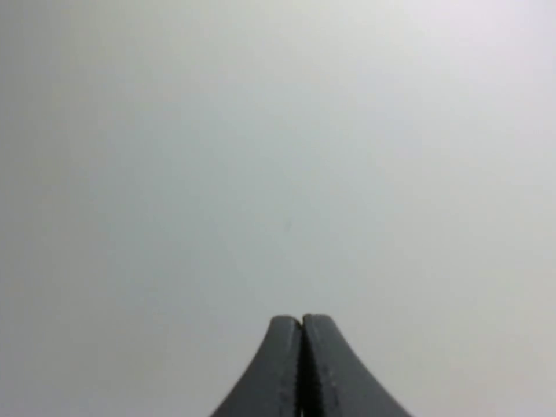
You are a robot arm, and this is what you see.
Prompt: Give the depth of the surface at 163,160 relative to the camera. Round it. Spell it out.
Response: Thirty centimetres.

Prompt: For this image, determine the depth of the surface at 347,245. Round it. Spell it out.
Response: Thirty-one centimetres.

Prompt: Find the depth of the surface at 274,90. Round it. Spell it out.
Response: Thirty-one centimetres.

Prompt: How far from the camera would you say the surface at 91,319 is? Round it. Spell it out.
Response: Twenty-nine centimetres.

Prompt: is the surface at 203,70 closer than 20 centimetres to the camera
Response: No.

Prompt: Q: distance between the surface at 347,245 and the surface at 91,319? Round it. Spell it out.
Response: Fifteen centimetres.

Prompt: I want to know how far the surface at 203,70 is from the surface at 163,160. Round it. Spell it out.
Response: Six centimetres.

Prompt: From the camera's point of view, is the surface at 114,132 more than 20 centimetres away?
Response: Yes.

